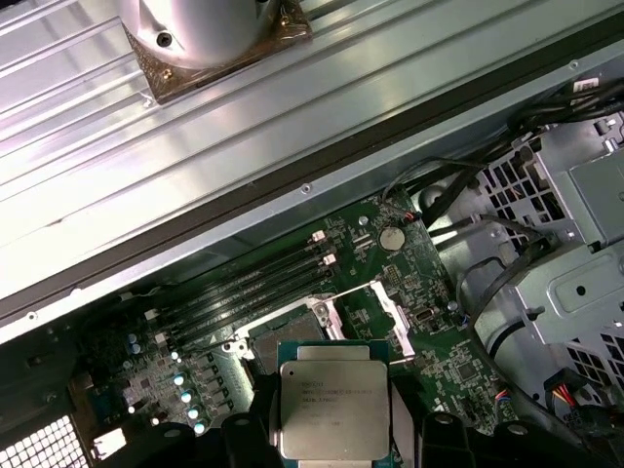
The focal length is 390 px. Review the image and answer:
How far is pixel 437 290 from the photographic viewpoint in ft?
1.041

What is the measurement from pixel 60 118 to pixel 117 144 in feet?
0.209

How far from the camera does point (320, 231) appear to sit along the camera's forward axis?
1.000 ft

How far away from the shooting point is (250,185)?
0.176 meters

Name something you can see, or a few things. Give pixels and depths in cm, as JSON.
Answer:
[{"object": "cpu cover", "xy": [398, 323], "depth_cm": 31.2}]

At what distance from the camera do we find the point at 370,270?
1.049 feet

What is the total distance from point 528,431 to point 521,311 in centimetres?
16.3

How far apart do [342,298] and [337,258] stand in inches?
1.30

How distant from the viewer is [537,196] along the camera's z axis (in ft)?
0.868

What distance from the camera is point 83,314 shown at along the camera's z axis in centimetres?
26.3

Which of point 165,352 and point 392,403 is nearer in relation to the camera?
point 392,403

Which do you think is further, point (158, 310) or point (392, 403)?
point (158, 310)

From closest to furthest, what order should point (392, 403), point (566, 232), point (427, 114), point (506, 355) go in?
point (392, 403) → point (427, 114) → point (566, 232) → point (506, 355)

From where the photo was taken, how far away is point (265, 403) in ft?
0.423

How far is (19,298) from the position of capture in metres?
0.173

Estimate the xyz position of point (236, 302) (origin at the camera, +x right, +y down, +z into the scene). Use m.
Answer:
(-0.062, 0.052, 0.318)

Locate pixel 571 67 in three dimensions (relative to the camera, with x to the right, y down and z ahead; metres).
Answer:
(0.122, -0.080, 0.179)

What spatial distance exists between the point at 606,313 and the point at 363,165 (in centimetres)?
18.5
